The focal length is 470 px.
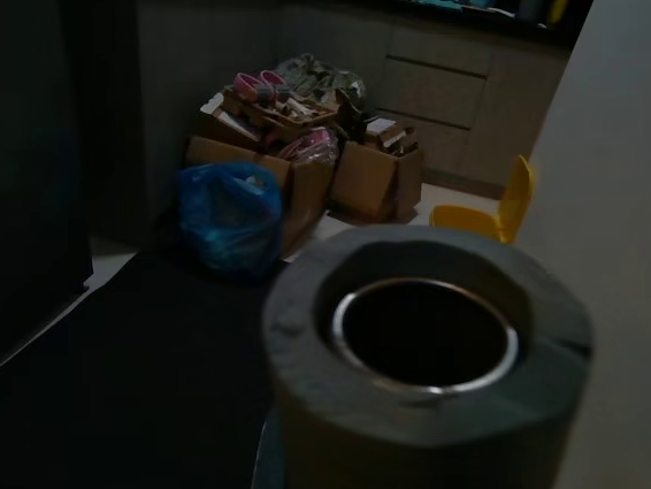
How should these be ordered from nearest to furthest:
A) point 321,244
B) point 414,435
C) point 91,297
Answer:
1. point 414,435
2. point 321,244
3. point 91,297

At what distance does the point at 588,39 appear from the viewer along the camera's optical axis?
1.015m

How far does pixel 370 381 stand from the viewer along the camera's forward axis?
0.071 meters

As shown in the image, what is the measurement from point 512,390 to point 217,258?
119.4 centimetres

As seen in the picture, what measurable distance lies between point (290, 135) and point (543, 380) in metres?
1.334

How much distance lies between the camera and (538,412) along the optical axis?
0.066m

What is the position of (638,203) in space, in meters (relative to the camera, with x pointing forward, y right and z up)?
(0.640, 0.434, 0.057)

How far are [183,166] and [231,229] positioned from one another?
30.5 centimetres

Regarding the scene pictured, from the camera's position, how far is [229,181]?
122.7 cm

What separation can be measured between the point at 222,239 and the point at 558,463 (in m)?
1.184

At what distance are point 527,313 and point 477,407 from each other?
2.2 centimetres

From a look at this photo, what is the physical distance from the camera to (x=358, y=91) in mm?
1753

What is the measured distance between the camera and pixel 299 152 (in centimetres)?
134.8

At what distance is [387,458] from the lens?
64mm

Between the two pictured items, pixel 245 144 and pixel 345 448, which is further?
pixel 245 144

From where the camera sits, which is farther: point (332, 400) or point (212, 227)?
point (212, 227)

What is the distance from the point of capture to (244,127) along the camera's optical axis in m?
1.346

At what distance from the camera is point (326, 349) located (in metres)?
0.076

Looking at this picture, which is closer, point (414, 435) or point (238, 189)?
point (414, 435)

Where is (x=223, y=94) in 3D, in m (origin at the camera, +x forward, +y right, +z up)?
(1.377, -0.301, 0.442)

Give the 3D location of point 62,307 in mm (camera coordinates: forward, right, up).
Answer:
(1072, -610, -147)

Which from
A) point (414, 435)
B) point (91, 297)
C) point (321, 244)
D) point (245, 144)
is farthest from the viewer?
point (245, 144)
